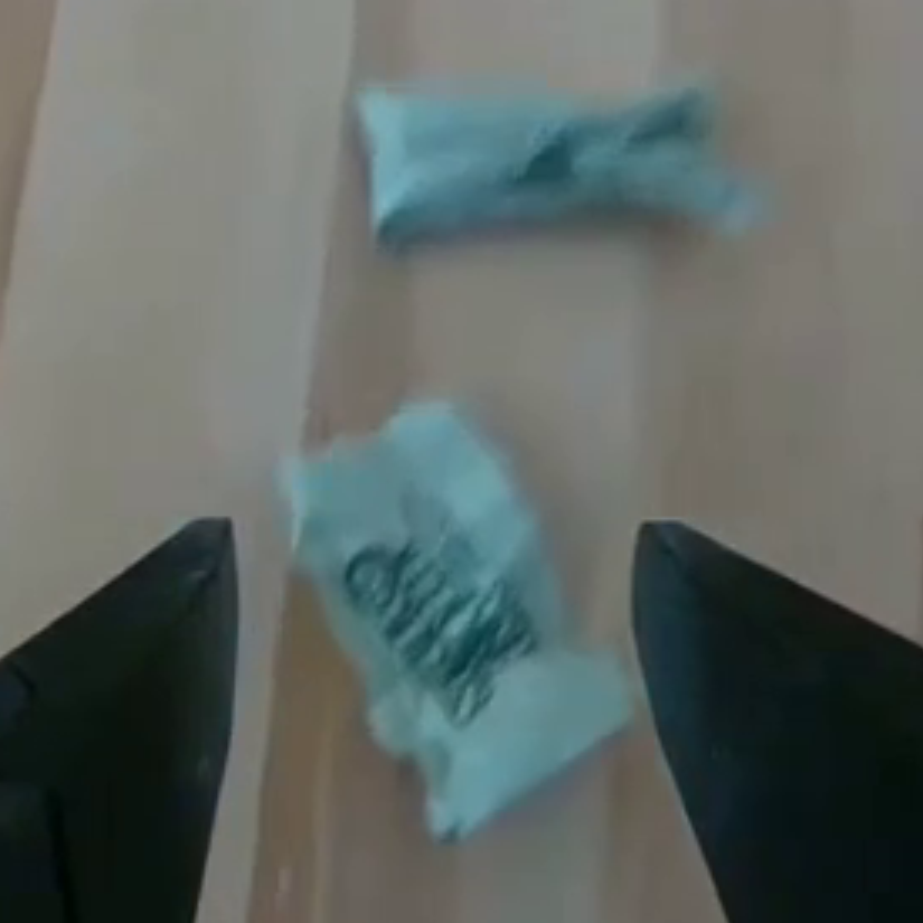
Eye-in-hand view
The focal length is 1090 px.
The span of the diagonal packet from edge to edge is 28 mm.
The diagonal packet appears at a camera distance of 140 mm.
